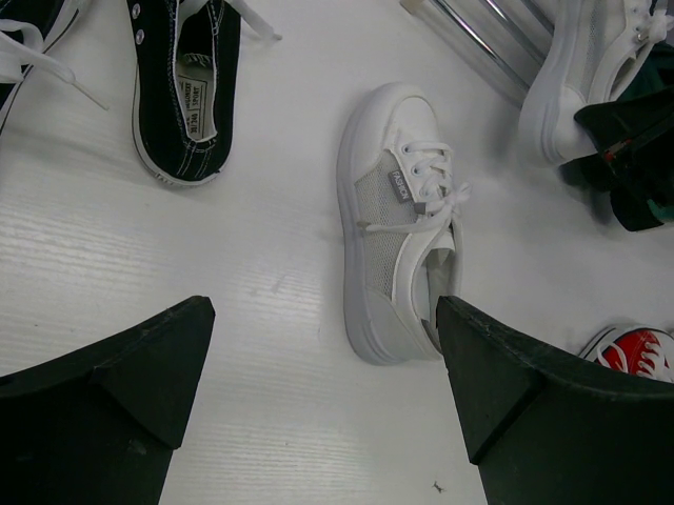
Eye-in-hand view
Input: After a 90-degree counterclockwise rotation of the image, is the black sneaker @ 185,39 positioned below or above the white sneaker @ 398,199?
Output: below
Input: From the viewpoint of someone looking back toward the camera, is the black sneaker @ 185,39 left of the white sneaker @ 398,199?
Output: no
